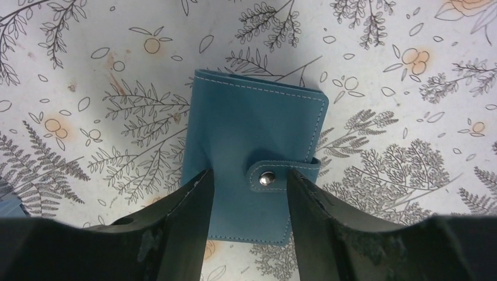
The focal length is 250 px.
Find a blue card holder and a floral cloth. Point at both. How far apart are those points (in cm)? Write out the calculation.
Blue card holder: pixel (256, 119), depth ≈ 13.6 cm
Floral cloth: pixel (101, 58), depth ≈ 13.9 cm
Difference in the image plane ≈ 9.3 cm
Depth difference = 13.9 − 13.6 = 0.3 cm
Total distance = √(difference in the image plane² + depth difference²) = √(9.3² + 0.3²) = 9.3 cm
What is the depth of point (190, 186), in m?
0.113
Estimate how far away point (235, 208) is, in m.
0.156
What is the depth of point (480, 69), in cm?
15.2
